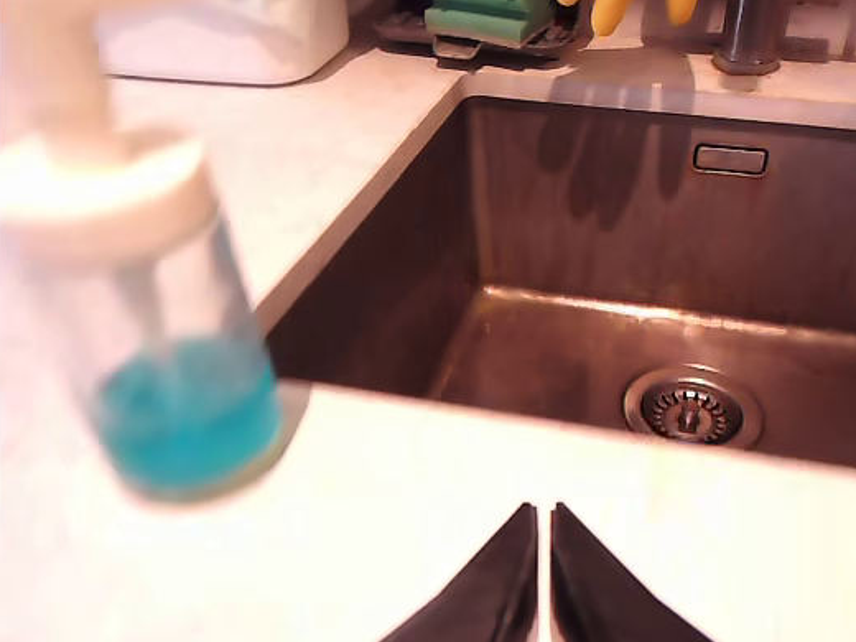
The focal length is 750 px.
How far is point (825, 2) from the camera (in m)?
0.65
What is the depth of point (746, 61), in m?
0.64
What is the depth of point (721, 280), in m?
0.68
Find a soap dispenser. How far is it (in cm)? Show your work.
Pixel: (109, 213)
Opposite edges: (5, 246), (220, 216)
Size in the image = sqrt((220 - 5)**2 + (246 - 216)**2) = 217 px
Actual size ~ 5.9 cm
Distance = focal length * actual size / size in the image = 750 * 5.9 / 217 = 20.4 cm
